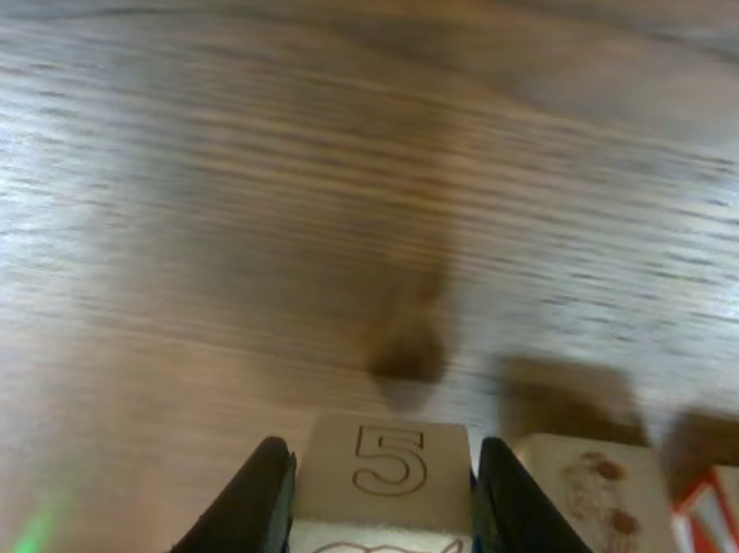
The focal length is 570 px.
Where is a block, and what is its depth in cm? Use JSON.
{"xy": [382, 479], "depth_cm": 8.7}
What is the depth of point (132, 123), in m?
0.088
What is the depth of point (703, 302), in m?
0.100
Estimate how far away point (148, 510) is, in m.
0.171
